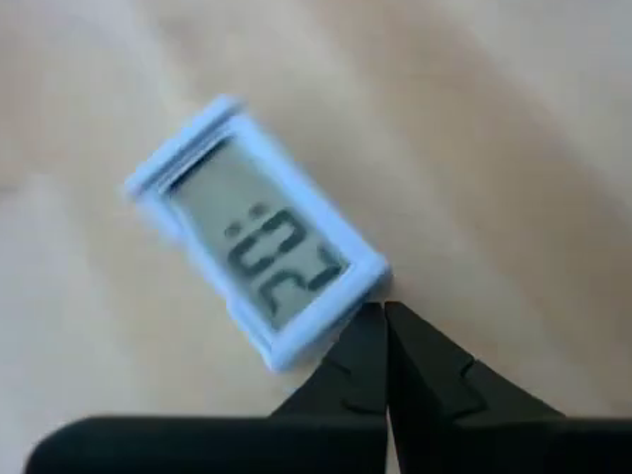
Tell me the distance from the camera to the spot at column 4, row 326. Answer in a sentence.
It's about 12.8 cm away.
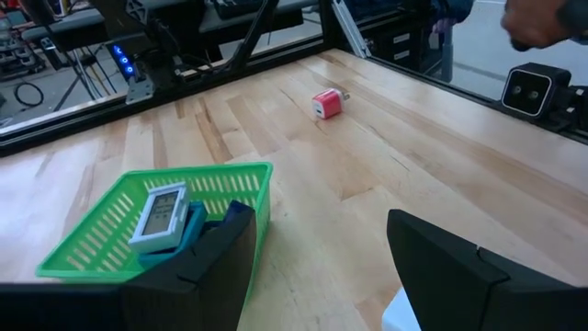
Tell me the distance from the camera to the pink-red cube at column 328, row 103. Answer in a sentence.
It's about 39.6 cm away.
